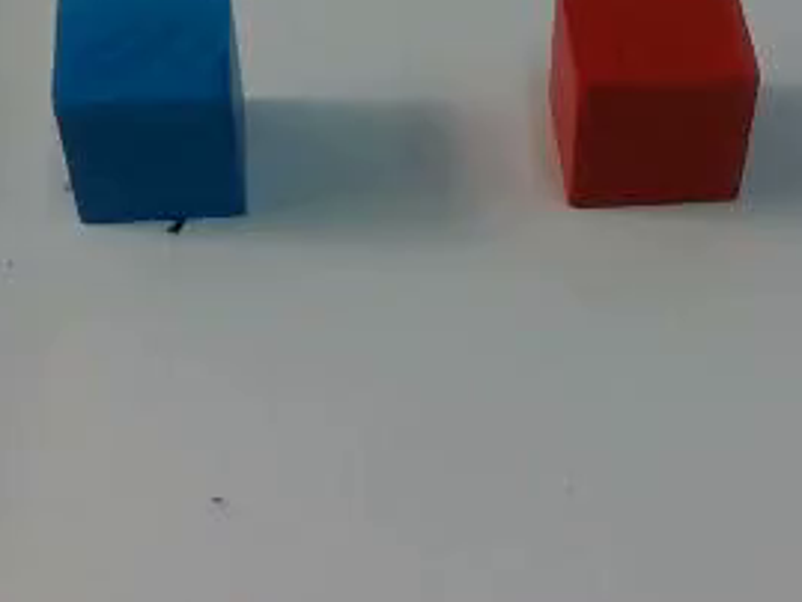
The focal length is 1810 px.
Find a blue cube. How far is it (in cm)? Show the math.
Position in the image: (150, 102)
Edges: (55, 107), (239, 98)
Apparent size = √((239 − 55)² + (107 − 98)²) = 184 px
True size ≈ 4.7 cm
Distance from the camera = focal length × true size ÷ apparent size = 1810 × 4.7 ÷ 184 = 46.2 cm
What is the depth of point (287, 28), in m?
0.553
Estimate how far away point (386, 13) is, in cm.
55.7
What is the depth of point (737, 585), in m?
0.420
